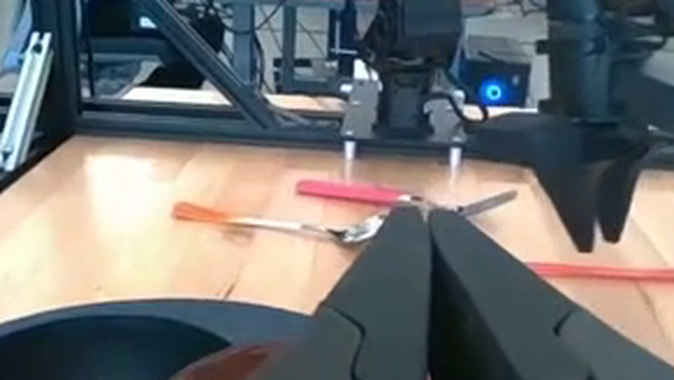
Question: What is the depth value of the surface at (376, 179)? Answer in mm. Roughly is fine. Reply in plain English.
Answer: I'd estimate 710mm.

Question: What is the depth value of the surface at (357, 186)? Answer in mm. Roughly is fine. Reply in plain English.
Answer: I'd estimate 687mm.

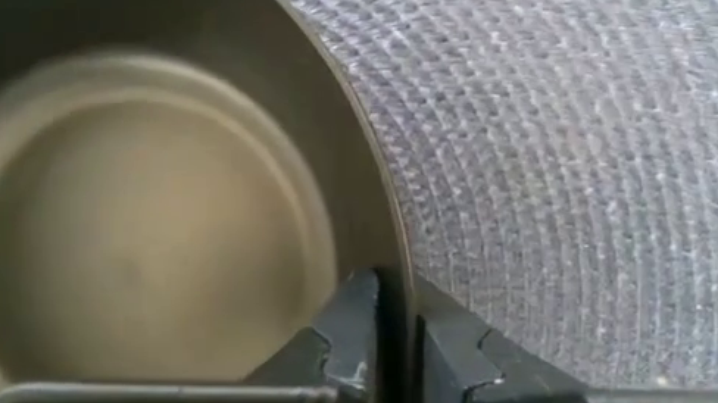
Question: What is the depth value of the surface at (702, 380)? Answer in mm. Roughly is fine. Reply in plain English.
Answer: I'd estimate 123mm.

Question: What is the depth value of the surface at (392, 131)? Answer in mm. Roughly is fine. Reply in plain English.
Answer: I'd estimate 134mm.

